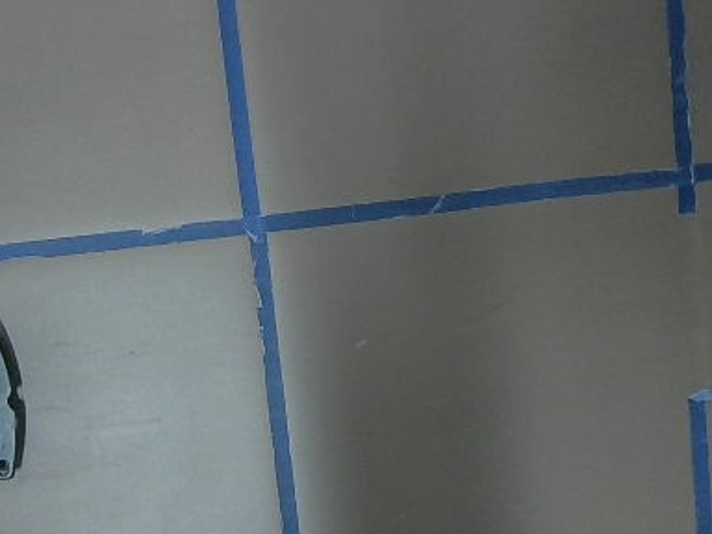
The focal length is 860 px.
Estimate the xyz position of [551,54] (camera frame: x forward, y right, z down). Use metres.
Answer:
(0.488, 0.107, -0.117)

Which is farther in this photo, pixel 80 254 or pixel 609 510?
pixel 609 510

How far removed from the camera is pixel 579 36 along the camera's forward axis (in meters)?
0.488

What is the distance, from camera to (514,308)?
0.496 metres

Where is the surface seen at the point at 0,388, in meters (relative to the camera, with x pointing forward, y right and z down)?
(0.471, -0.200, 0.069)

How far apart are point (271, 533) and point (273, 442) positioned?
0.179 ft

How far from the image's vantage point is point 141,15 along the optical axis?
470 mm

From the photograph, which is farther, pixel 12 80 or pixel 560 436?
pixel 560 436

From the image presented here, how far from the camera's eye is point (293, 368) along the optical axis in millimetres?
490

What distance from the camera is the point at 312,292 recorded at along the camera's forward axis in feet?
1.600

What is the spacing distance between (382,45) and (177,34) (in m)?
0.113

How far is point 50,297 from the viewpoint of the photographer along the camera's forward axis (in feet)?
1.565

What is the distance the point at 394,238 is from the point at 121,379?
0.575 ft

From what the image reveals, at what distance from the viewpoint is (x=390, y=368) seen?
1.620ft

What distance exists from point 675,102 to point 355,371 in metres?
0.232

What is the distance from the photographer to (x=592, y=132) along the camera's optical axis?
19.39 inches

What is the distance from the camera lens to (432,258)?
491 mm

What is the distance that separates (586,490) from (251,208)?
9.98 inches

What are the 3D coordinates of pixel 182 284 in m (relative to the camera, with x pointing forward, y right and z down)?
(0.482, -0.098, 0.010)

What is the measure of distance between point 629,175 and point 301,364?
21.2cm

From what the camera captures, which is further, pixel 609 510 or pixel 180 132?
pixel 609 510
